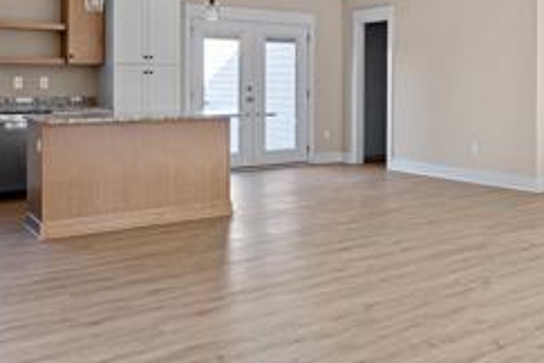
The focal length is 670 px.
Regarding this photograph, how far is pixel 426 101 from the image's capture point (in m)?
8.33

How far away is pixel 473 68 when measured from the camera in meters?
7.63

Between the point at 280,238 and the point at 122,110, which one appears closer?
the point at 280,238

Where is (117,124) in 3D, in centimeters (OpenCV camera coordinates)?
(-122, -49, 562)

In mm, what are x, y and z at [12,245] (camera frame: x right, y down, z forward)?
(-1859, 431, 5313)

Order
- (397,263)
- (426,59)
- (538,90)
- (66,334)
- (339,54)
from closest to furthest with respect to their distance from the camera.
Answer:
(66,334)
(397,263)
(538,90)
(426,59)
(339,54)

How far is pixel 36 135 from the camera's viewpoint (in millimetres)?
5535

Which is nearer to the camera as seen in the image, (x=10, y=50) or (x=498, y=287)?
(x=498, y=287)

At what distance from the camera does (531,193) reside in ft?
22.6

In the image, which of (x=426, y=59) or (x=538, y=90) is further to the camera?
(x=426, y=59)

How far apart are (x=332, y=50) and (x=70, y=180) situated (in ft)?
17.2

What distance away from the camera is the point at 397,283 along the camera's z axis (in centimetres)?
401

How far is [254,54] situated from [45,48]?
261 centimetres

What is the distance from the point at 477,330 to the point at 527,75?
4532mm

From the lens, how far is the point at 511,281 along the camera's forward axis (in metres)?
3.95

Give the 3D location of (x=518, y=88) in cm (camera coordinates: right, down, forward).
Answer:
(275, -103, 708)

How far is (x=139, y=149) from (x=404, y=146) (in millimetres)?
4140

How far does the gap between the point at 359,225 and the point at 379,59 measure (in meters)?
5.00

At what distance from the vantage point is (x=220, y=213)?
609 cm

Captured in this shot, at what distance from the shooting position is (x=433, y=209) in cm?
622

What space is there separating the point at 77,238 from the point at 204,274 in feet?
5.02

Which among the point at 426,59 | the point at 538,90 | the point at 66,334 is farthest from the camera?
the point at 426,59

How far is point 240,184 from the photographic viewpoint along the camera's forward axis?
7.93 meters
